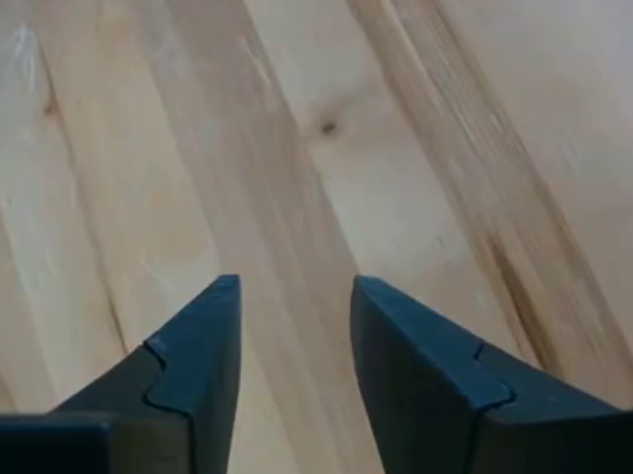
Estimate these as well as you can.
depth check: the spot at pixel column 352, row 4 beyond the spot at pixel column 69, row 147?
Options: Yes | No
No
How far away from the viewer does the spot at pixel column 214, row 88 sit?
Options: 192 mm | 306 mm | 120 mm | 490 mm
192 mm
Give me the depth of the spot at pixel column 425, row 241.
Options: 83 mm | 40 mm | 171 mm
171 mm
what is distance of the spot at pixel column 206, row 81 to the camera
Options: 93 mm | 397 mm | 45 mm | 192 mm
192 mm
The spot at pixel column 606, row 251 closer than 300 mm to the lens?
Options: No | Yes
Yes
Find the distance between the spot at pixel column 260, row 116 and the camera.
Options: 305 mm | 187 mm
187 mm
